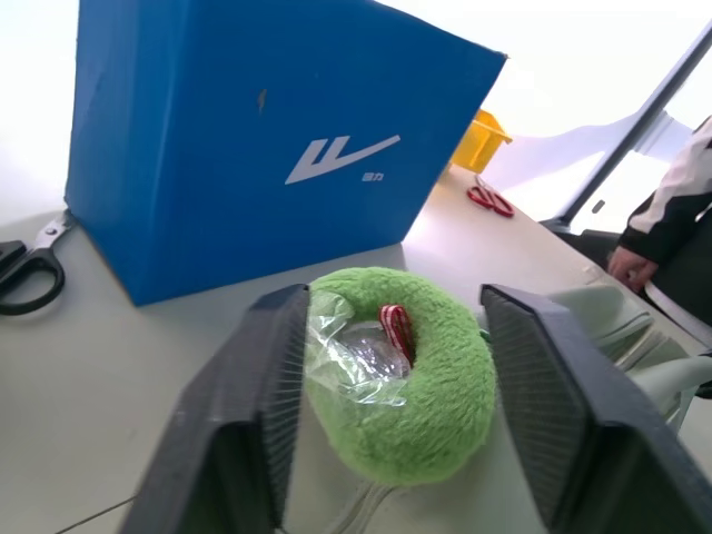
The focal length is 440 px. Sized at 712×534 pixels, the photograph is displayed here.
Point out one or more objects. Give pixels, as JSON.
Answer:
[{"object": "green plush keychain", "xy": [413, 379]}]

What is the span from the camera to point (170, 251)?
28.0 cm

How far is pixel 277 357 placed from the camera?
7.1 centimetres

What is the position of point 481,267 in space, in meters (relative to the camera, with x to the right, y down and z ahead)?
(0.158, -0.001, 0.549)

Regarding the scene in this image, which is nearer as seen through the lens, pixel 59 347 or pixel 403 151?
pixel 59 347

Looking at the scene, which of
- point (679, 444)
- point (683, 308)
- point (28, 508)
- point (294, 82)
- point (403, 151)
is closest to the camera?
point (679, 444)

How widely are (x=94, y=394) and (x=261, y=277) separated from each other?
15.4cm

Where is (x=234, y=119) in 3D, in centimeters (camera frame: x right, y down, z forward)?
(-6.6, -8.2, 24.1)

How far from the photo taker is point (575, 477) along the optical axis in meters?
0.066

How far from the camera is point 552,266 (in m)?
0.660

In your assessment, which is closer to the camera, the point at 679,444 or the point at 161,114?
the point at 679,444

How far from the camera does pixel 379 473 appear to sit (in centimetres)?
13.1

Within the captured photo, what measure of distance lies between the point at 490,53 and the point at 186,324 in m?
0.328

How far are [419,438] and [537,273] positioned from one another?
1.789 ft

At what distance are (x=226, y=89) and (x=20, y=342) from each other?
0.184 m

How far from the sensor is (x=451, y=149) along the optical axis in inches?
17.21

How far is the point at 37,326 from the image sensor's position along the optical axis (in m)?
0.257

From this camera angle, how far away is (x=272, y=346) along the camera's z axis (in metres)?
0.072
